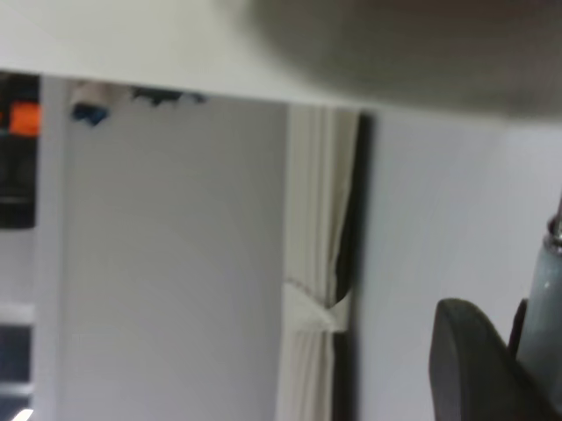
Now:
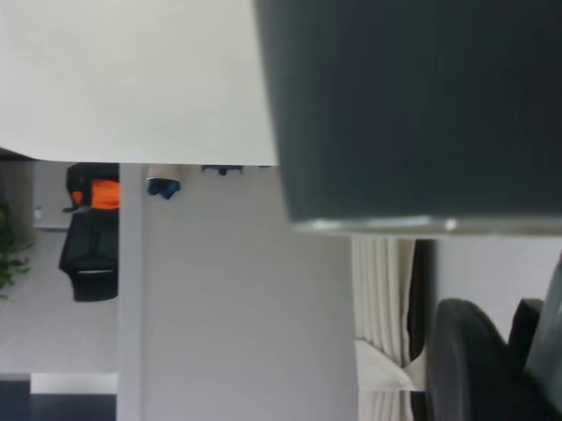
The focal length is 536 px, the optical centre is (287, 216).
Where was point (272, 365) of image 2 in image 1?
[199, 303]
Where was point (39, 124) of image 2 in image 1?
out of view
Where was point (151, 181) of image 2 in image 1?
[76, 105]
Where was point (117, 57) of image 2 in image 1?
out of view
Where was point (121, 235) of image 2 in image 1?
[41, 162]
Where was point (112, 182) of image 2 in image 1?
[33, 105]
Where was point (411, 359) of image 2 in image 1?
[336, 300]
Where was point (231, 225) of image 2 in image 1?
[163, 160]
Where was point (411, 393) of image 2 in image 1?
[333, 333]
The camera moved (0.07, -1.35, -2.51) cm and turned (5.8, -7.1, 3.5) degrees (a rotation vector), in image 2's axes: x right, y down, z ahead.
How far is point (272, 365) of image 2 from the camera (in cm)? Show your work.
Match in image 1: (199, 303)
Lens distortion: small
Without the rotation = (199, 303) rotated by (-5.8, 7.1, -3.5) degrees = (272, 362)
Parallax in y = 362 - 365 = -3 px, too small to triangulate
Estimated depth ≈ 144.2 cm
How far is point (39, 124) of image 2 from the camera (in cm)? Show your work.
Match in image 1: out of view, so can't triangulate
Estimated depth ≈ 41.9 cm
